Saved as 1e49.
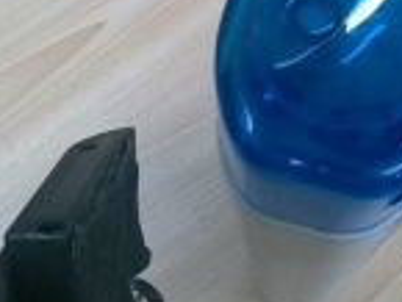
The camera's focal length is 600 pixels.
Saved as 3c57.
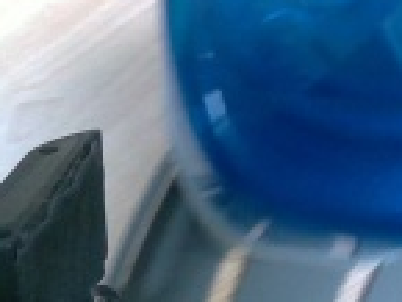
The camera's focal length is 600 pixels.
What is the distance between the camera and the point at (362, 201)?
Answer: The point at (362, 201) lies at roughly 7.1 centimetres from the camera.
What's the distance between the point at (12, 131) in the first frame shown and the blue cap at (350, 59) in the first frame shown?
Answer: Going straight from the point at (12, 131) in the first frame shown to the blue cap at (350, 59) in the first frame shown covers 21.0 centimetres.
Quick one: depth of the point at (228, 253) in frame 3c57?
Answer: The distance between the lens and the point at (228, 253) in frame 3c57 is 20.2 centimetres.
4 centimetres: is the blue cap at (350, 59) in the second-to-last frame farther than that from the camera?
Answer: yes
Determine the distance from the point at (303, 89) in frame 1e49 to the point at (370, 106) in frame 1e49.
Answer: A string stretched from the point at (303, 89) in frame 1e49 to the point at (370, 106) in frame 1e49 would measure 0.8 centimetres.
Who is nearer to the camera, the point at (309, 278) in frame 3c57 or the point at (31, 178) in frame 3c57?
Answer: For the point at (309, 278) in frame 3c57 versus the point at (31, 178) in frame 3c57, closer to the camera is the point at (31, 178) in frame 3c57.
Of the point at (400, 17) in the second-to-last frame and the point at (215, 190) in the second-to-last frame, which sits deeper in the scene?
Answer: Seen from the camera, of the point at (400, 17) in the second-to-last frame and the point at (215, 190) in the second-to-last frame the further one is the point at (215, 190) in the second-to-last frame.
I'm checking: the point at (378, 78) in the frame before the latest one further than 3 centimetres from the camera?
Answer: yes
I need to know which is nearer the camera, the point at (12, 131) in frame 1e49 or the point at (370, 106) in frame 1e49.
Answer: The nearer to the camera, of the point at (12, 131) in frame 1e49 and the point at (370, 106) in frame 1e49, is the point at (370, 106) in frame 1e49.
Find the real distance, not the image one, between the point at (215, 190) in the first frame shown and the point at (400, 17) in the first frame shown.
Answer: Going straight from the point at (215, 190) in the first frame shown to the point at (400, 17) in the first frame shown covers 17.2 centimetres.
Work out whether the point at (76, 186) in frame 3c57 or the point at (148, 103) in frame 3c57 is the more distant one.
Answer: Between the point at (148, 103) in frame 3c57 and the point at (76, 186) in frame 3c57, the one that lies farther from the camera is the point at (148, 103) in frame 3c57.
